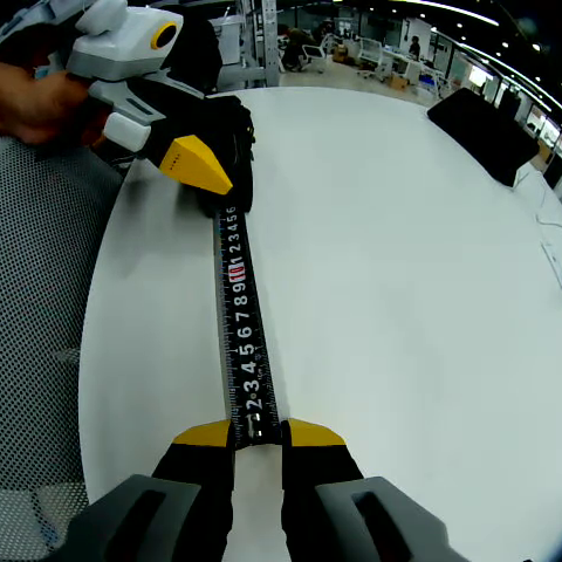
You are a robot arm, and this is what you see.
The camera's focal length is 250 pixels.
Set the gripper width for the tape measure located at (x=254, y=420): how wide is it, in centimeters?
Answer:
2.2 cm.
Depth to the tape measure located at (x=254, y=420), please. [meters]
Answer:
0.106 m.
